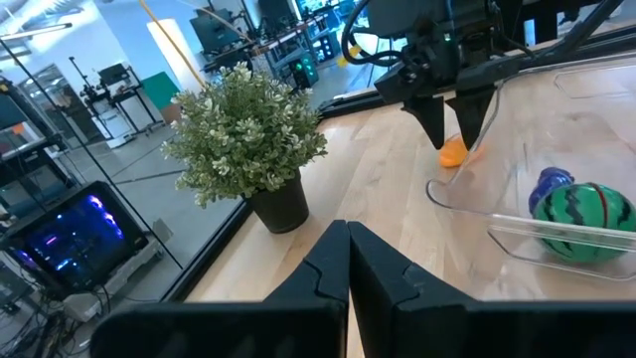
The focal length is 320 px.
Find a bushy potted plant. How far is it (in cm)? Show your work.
Pixel: (245, 140)
Endpoints: (226, 198), (269, 78)
Apparent span = sqrt((269 - 226)^2 + (198 - 78)^2) = 127 px
True span ≈ 14.3 cm
Distance from the camera = focal length * true span / apparent span = 320 * 14.3 / 127 = 36.0 cm
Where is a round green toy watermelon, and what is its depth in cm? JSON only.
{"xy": [581, 204], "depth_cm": 23.3}
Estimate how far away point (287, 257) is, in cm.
40.5
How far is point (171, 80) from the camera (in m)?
5.24
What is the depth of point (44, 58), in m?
4.51
